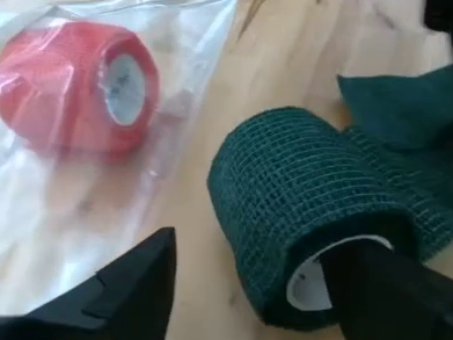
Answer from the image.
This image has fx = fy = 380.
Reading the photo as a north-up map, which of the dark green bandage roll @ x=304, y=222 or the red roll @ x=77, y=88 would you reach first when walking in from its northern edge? the red roll
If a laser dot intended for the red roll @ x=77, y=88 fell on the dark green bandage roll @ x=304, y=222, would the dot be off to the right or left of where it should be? right
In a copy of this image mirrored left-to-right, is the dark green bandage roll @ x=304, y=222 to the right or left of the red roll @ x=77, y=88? left
